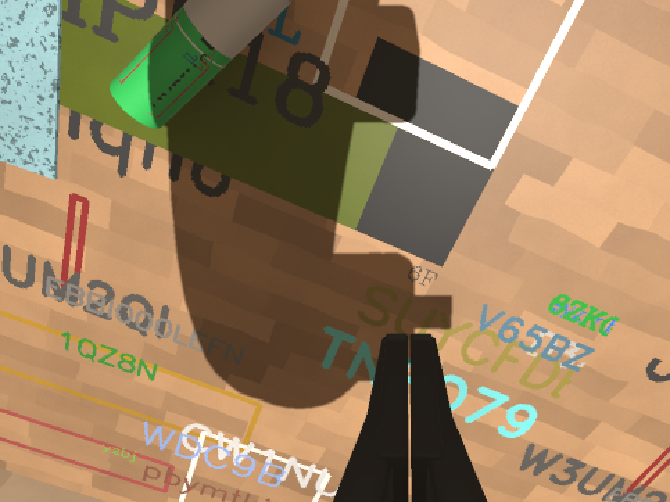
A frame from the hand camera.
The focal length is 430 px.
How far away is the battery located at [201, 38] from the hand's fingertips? About 127 mm.
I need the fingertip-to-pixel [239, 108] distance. About 123 mm.
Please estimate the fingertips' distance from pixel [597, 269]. About 114 mm.
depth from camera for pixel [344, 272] About 201 mm.
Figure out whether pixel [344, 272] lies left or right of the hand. Left.
